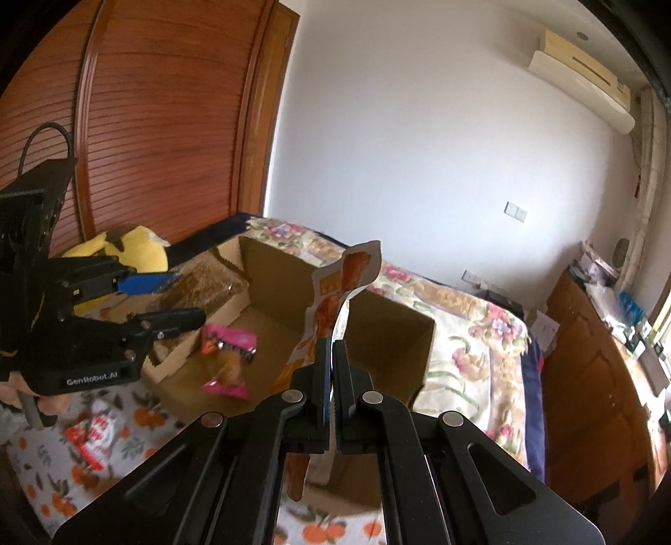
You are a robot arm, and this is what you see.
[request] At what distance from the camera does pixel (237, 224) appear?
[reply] 109.1 cm.
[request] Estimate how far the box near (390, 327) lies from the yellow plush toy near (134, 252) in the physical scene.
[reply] roughly 60.4 cm
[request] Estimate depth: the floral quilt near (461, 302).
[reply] It's 102.7 cm away.
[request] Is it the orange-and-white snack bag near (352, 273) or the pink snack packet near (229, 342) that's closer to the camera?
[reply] The orange-and-white snack bag sits closer.
